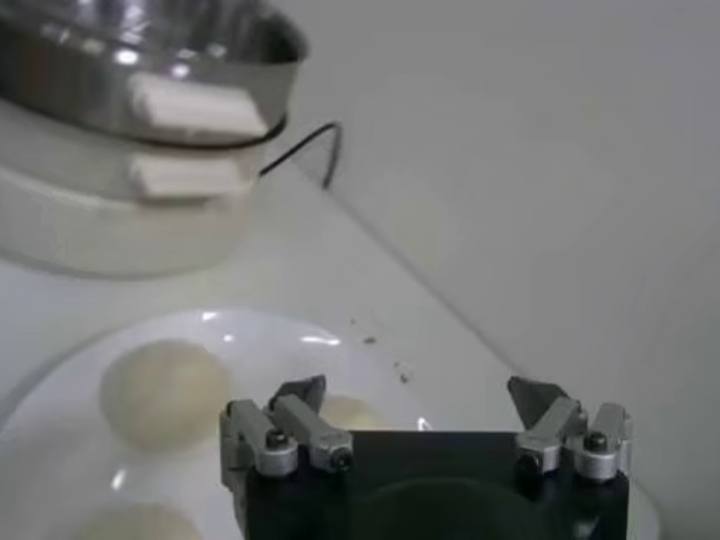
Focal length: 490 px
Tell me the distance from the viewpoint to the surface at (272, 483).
approx. 13.8 centimetres
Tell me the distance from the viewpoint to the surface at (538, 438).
approx. 15.0 centimetres
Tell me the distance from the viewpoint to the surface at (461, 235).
approx. 59.1 centimetres
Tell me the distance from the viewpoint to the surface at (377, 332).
approx. 49.3 centimetres
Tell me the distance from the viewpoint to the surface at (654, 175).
approx. 42.4 centimetres
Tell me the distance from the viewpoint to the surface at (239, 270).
approx. 48.5 centimetres
